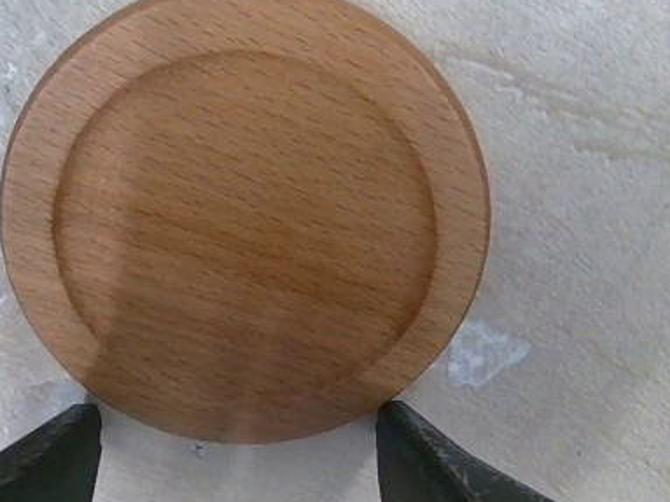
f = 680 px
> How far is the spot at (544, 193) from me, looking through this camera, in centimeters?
Approximately 13.3 centimeters.
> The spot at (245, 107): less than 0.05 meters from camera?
No.
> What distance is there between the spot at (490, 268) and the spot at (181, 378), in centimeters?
Around 6.5 centimeters, point to point.
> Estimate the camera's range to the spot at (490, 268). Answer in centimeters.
It's 13.8 centimeters away.
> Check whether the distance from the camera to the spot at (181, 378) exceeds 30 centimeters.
No.
